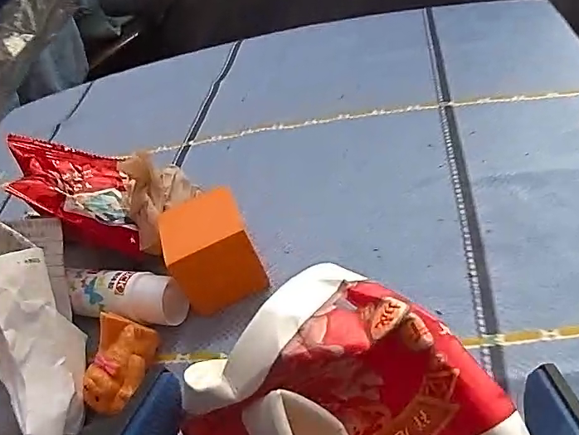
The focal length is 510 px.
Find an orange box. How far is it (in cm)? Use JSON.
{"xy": [212, 258], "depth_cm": 19.4}
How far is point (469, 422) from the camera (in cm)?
9.0
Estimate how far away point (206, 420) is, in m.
0.10
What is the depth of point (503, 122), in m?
0.26
